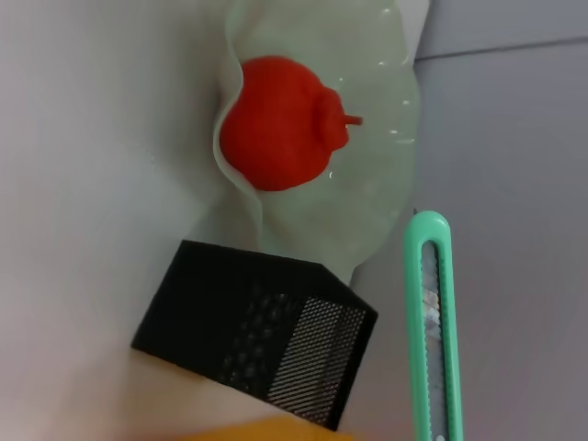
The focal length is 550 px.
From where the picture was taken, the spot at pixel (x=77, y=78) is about 291 millimetres away.
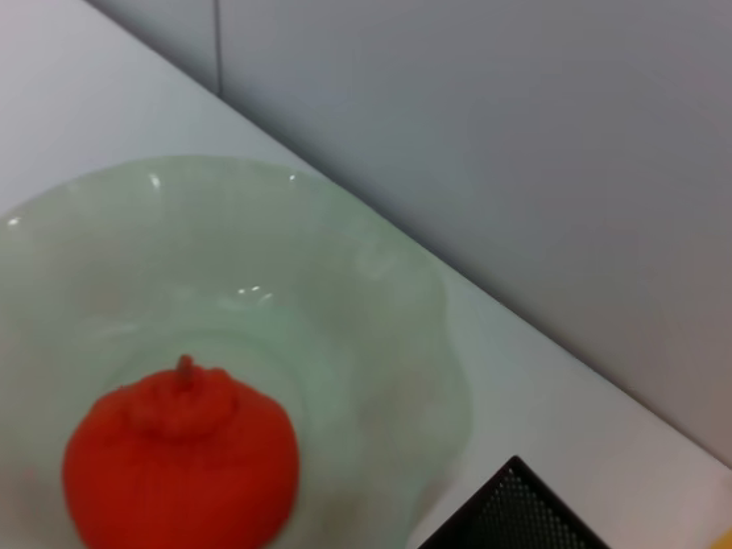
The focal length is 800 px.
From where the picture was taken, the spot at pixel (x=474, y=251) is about 422 millimetres away.
